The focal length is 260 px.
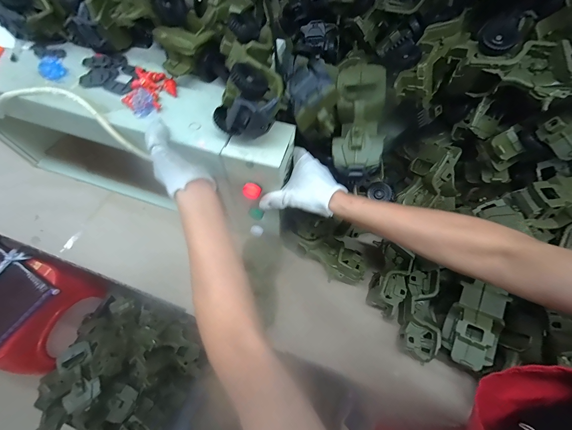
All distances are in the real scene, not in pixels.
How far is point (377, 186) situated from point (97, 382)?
83.6cm

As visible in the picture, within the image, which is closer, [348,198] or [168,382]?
[348,198]

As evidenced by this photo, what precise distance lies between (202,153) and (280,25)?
0.420 m

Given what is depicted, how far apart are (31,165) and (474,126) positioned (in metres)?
0.997

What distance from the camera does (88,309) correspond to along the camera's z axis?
3.723 ft

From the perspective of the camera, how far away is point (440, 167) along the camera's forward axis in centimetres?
47.0

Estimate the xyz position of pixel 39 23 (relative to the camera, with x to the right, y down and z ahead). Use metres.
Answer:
(-0.405, -0.313, 0.421)

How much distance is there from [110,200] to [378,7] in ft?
2.336

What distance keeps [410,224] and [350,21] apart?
44.1cm

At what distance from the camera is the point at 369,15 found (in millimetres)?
497

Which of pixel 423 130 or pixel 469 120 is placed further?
pixel 423 130

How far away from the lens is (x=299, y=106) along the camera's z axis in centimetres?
36.3

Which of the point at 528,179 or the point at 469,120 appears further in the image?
the point at 528,179

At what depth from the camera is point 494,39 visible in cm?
35.8

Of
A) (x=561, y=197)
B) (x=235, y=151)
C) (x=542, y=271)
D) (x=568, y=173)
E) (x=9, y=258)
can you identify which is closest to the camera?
(x=542, y=271)

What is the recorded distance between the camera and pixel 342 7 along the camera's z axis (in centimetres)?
51.0

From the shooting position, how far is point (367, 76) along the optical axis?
0.412m

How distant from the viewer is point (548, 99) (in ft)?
1.176

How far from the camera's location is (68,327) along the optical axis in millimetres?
1067

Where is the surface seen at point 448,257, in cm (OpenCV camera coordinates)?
(20.1, 5.3, 31.8)

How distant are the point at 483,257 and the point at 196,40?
0.468 m

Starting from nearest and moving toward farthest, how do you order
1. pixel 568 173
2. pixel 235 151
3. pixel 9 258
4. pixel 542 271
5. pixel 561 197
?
pixel 542 271
pixel 235 151
pixel 561 197
pixel 568 173
pixel 9 258

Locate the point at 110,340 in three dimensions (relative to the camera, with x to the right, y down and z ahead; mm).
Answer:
(-509, 364, 744)
